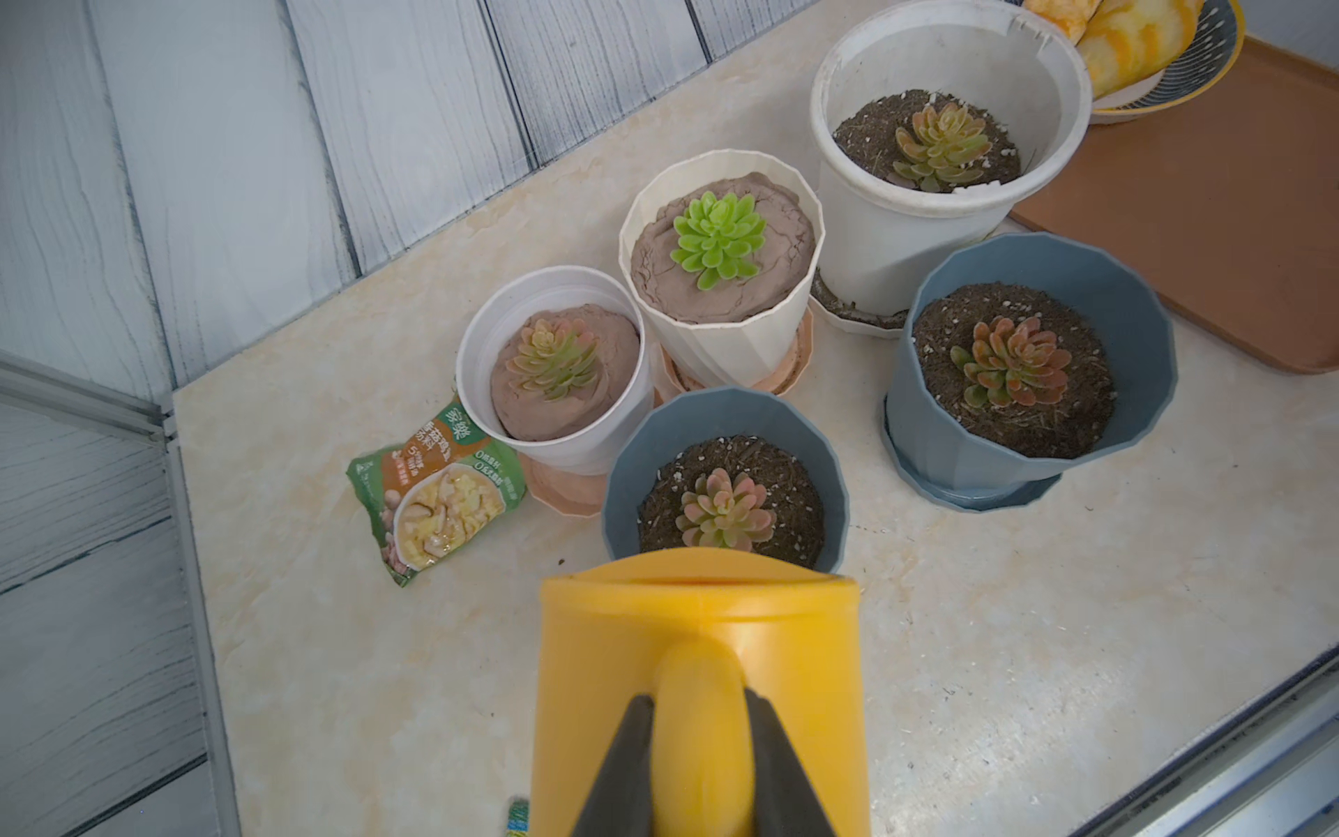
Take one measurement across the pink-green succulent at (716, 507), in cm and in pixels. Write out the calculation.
True size ~ 5.7 cm
Opposite edges: (682, 505), (773, 512)
Size in the image = sqrt((773 - 682)**2 + (512 - 505)**2) = 91 px
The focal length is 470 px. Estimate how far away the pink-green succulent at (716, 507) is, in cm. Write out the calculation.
Depth = focal length * true size / size in the image = 470 * 5.7 / 91 = 29.4 cm
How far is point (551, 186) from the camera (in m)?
0.515
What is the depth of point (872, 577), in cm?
35.4
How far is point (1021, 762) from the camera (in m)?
0.310
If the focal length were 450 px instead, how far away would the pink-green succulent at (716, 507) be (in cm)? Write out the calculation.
Depth = focal length * true size / size in the image = 450 * 5.7 / 91 = 28.2 cm
